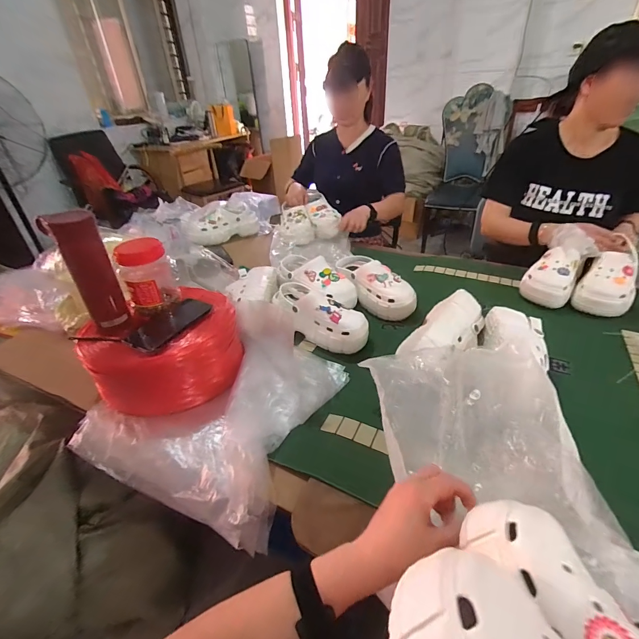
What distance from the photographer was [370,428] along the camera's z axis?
0.59 m

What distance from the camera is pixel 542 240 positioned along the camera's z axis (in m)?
1.02

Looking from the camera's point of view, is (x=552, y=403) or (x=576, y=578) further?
(x=552, y=403)

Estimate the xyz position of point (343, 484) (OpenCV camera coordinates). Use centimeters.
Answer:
(3.6, 24.9, 51.8)

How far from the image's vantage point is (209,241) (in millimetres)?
1300

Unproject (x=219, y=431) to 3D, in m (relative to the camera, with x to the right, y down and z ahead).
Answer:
(-0.173, 0.192, 0.591)

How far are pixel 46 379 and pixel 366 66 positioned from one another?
1.61m

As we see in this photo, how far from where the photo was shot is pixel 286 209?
138.4 centimetres

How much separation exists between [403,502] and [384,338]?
0.49 meters

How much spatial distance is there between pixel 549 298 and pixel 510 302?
0.09 meters

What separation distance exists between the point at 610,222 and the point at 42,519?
1809mm

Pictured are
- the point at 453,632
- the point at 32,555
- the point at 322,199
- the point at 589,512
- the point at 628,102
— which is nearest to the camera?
the point at 453,632

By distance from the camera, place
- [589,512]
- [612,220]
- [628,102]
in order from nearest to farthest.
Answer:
[589,512] → [628,102] → [612,220]

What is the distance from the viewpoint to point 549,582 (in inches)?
10.12

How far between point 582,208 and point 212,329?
121.4 centimetres

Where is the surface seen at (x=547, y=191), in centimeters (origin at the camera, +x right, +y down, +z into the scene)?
(75.0, -42.2, 113.1)

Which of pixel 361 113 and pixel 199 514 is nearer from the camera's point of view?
pixel 199 514

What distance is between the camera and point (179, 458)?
22.22 inches

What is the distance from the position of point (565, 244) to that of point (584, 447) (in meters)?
0.57

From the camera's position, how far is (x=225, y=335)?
0.66 m

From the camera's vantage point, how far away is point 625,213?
1.09m

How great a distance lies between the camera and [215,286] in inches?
39.17
